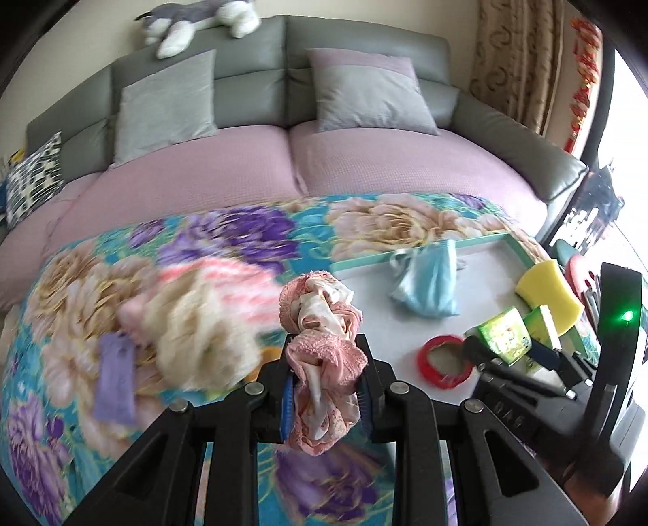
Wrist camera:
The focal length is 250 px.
Is the spot at pixel [233, 169] less than 120 cm away from where the picture was taken? Write 1 for yes and 0 for no.
1
Is the floral blanket located at [242, 226] less than 83 cm away from where the picture was taken? Write 1 for yes and 0 for no.
1
Is the red tape roll located at [443, 359] less than 50 cm away from where the picture was taken? Write 1 for yes and 0 for no.
1
Is the pink striped fluffy cloth located at [227, 278] less than 52 cm away from where the picture was taken? Write 1 for yes and 0 for no.
1
Is the spot at pixel [345, 134] less than 100 cm away from where the picture was taken? Write 1 for yes and 0 for no.
1
Is the spot at pixel [416, 393] less than 5 cm away from where the picture was taken? Write 1 for yes and 0 for no.
0
